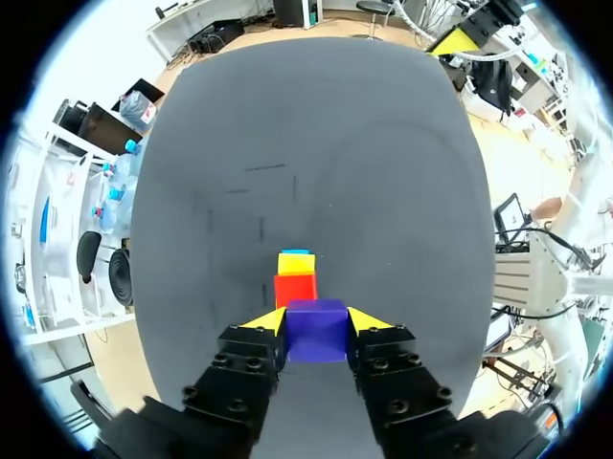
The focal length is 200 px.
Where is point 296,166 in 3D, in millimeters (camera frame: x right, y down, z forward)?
(-27, -94, 273)

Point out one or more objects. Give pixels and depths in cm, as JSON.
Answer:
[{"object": "purple cube", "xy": [316, 330], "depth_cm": 9.6}, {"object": "red cubes", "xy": [295, 288], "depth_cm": 14.1}]

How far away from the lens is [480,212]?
0.254 metres

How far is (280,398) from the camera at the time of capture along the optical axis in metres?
0.238

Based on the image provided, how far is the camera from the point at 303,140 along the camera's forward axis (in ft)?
0.909

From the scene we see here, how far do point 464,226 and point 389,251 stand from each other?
13.9cm

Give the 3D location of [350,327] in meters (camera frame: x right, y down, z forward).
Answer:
(0.017, 0.048, 0.093)

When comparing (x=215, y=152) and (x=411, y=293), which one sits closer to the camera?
(x=411, y=293)

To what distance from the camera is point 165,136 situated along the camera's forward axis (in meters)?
0.296

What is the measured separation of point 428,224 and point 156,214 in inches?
17.58

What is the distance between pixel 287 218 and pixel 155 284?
268mm

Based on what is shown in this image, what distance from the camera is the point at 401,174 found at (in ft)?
0.873

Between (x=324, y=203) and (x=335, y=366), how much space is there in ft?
0.763

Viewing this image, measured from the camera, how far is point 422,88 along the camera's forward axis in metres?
0.284

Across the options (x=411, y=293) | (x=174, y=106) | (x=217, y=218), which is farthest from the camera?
(x=174, y=106)

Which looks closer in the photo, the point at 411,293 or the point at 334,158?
the point at 411,293

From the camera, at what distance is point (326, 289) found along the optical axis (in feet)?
0.834

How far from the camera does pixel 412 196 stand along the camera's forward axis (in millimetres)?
262
